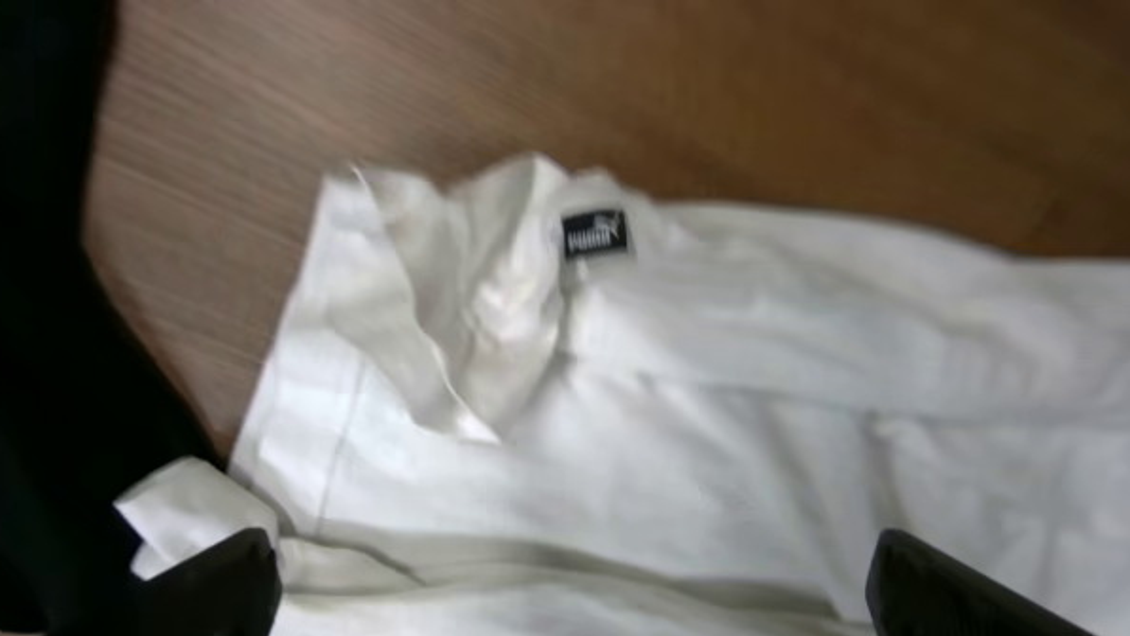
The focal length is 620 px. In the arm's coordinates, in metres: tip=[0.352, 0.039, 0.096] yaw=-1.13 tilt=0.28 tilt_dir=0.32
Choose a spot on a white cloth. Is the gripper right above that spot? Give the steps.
White cloth: pixel (583, 457)
Where the gripper would land: (564, 381)
Gap right in the image ≈ 0.007 m
Gap up in the image ≈ -0.028 m
Image right, in the arm's axes = (cos(yaw), sin(yaw)) = (cos(-1.13), sin(-1.13)) = (0.427, -0.904)
Image up, in the arm's axes = (-sin(yaw), cos(yaw)) = (0.904, 0.427)
Move = gap right * image right + gap up * image up = 0.007 * (0.427, -0.904) + (-0.028) * (0.904, 0.427) = (-0.022, -0.018) m
New position = tip + move = (0.352, 0.039) + (-0.022, -0.018) = (0.330, 0.021) m
Distance to move = sqrt((-0.022)^2 + (-0.018)^2) = 0.028 m
Lined up (within 0.02 m)? 0.028 >= 0.02, so no
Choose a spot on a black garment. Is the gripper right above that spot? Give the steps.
Black garment: pixel (82, 423)
Where the gripper would land: (564, 381)
Gap right in the image ≈ -0.144 m
Gap up in the image ≈ -0.007 m
Image right, in the arm's axes = (cos(yaw), sin(yaw)) = (cos(-1.13), sin(-1.13)) = (0.427, -0.904)
Image up, in the arm's axes = (-sin(yaw), cos(yaw)) = (0.904, 0.427)
Move = gap right * image right + gap up * image up = -0.144 * (0.427, -0.904) + (-0.007) * (0.904, 0.427) = (-0.068, 0.127) m
New position = tip + move = (0.352, 0.039) + (-0.068, 0.127) = (0.284, 0.166) m
Distance to move = sqrt((-0.068)^2 + 0.127^2) = 0.144 m
Lined up (within 0.02 m)? 0.144 >= 0.02, so no
